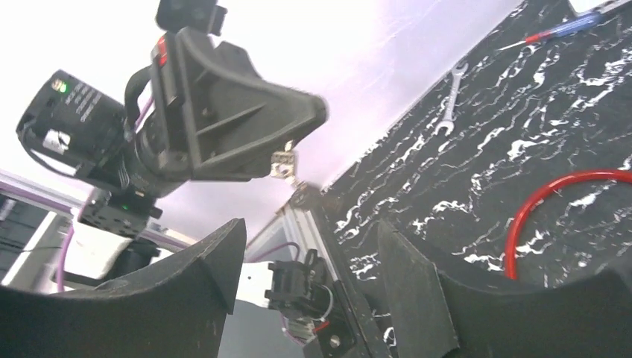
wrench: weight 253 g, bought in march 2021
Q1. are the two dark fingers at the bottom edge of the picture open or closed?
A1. they're open, with a gap between them.

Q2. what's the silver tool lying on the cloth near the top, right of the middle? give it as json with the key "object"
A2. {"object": "wrench"}

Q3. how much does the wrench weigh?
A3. 253 g

Q4. Say the depth of pixel (174,233). (in cm) Digits only.
A4. 80.7

Q5. Which one is farther, camera-wise: pixel (611,110) or the spot at (284,162)?
A5. pixel (611,110)

Q6. How far does the camera sit from pixel (301,236), in cm? Digits only.
A6. 77.4

Q7. How far away does pixel (36,270) sit from the point where this was shot, in cm? Digits only.
A7. 76.5

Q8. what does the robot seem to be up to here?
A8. it looks like a robot arm is working over a table with some tools laid out on a flowered cloth.

